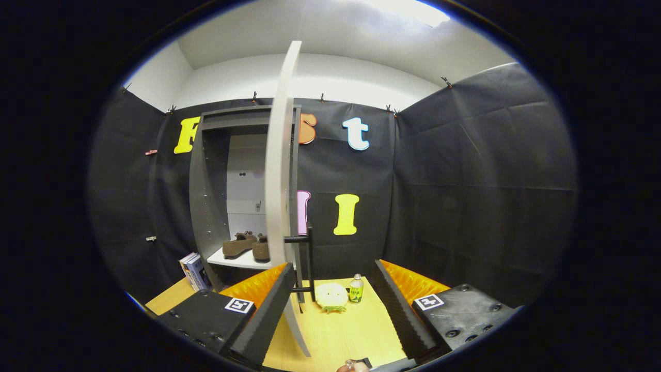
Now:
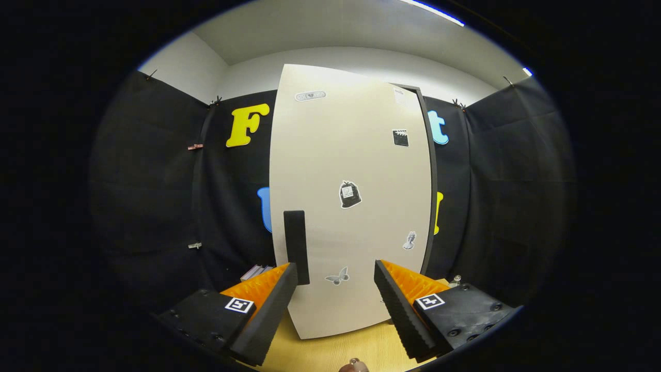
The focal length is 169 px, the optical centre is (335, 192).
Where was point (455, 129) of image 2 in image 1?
[380, 135]
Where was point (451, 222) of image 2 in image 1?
[371, 224]
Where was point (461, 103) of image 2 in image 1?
[394, 108]
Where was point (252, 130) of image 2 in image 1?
[193, 139]
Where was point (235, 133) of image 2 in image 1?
[181, 141]
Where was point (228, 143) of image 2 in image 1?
[175, 150]
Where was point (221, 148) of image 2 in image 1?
[170, 154]
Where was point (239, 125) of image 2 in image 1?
[185, 134]
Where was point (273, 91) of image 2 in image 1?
[218, 102]
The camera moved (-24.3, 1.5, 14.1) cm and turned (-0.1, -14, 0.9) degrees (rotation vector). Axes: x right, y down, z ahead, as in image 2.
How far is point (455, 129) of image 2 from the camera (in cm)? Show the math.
Same point in image 1: (380, 135)
Lens distortion: too large to triangulate
Depth ≈ 85.5 cm
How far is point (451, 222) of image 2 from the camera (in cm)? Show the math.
Same point in image 1: (371, 224)
Lens distortion: too large to triangulate
Depth ≈ 90.0 cm
